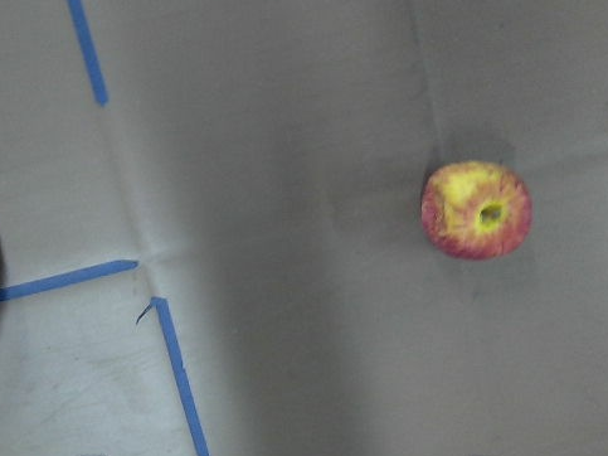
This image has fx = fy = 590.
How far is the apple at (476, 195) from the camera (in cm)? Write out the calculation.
Actual size ≈ 6.6 cm
Endpoints: (476, 161), (476, 258)
Size in pixels = 258 − 161 = 97 px
Depth = focal length × actual size ÷ size in pixels = 590 × 6.6 ÷ 97 = 40.1 cm
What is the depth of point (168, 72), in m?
0.425
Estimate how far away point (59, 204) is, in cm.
44.2
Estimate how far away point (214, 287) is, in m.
0.460
